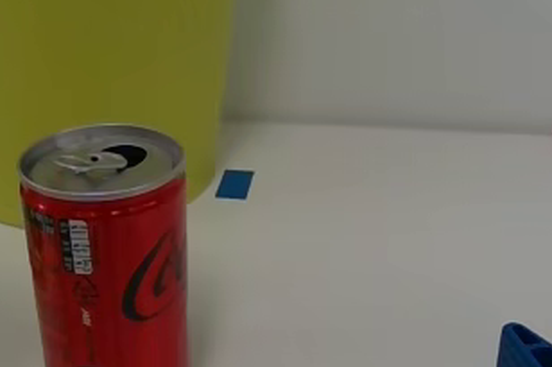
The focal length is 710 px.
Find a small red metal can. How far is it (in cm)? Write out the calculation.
Location: (106, 283)
Endpoints: (35, 288), (187, 286)
Apparent span = √((187 - 35)² + (288 - 286)²) = 152 px
Physical span ≈ 4.9 cm
Depth = focal length × physical span / apparent span = 710 × 4.9 / 152 = 22.9 cm
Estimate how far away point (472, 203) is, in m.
0.411
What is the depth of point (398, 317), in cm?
31.5
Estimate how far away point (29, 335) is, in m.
0.302
